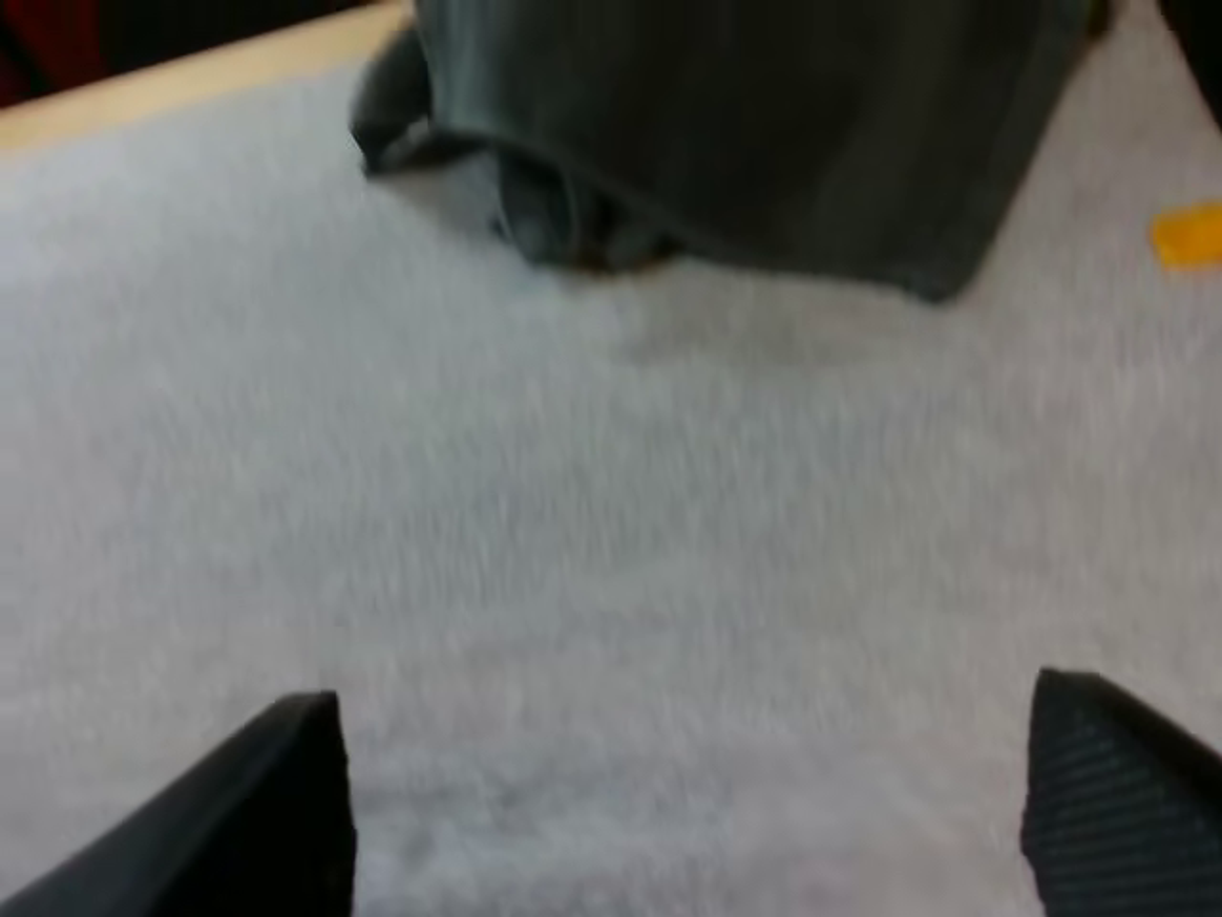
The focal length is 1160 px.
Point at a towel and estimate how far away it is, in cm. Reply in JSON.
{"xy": [736, 125], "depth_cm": 40.8}
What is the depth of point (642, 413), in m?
0.38
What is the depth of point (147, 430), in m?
0.44
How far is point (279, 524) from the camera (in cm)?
39.3
